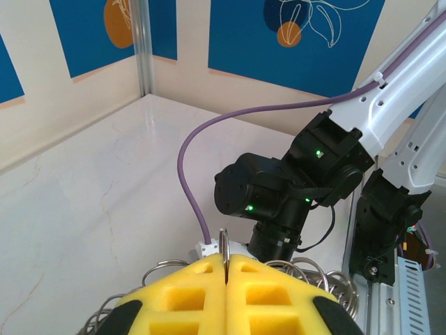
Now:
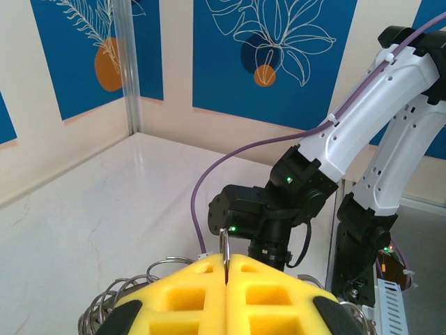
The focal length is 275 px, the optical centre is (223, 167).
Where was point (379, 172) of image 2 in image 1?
[416, 148]
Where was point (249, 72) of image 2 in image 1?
[272, 31]
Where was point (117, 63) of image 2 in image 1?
[128, 17]
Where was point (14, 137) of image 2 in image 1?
[22, 94]
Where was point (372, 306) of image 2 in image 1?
[391, 285]
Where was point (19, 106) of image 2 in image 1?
[25, 60]
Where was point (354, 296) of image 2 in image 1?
[373, 273]
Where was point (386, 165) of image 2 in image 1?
[425, 140]
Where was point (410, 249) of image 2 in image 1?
[433, 228]
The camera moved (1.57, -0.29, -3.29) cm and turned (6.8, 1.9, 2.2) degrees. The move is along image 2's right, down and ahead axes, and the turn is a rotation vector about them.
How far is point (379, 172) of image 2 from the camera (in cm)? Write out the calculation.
Match in image 1: (416, 148)
Lens distortion: small
With the camera's turn undone = (416, 148) rotated by (-6.8, -1.9, -2.2) degrees = (402, 174)
Parallax in x = 402 - 379 = 23 px
Pixels from centre = 402 - 223 = 179 px
Depth = (focal length * move right - pixels from centre * move ahead) / parallax = (275 * 1.57 - 179 * (-3.29)) / 23 = (431.75 - (-588.91)) / 23 = 1020.66 / 23 = 44.4 cm
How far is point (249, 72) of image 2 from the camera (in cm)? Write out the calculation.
Match in image 1: (272, 31)
Lens distortion: small
With the camera's turn undone = (272, 31) rotated by (-6.8, -1.9, -2.2) degrees = (256, 69)
Parallax in x = 256 - 249 = 7 px, too small to triangulate
Estimated depth ~ 78.1 cm
